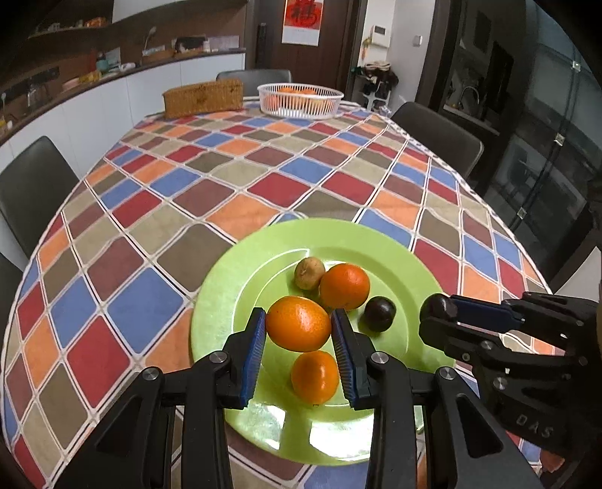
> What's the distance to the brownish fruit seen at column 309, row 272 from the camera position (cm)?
Roughly 18.5 cm.
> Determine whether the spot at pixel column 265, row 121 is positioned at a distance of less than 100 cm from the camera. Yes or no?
Yes
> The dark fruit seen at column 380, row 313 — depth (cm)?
That's 16.9 cm.
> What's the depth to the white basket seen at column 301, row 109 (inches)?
Depth: 22.0 in.
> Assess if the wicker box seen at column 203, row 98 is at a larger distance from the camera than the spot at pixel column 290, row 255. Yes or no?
Yes
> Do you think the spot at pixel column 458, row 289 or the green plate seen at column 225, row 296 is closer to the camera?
The green plate seen at column 225, row 296 is in front.
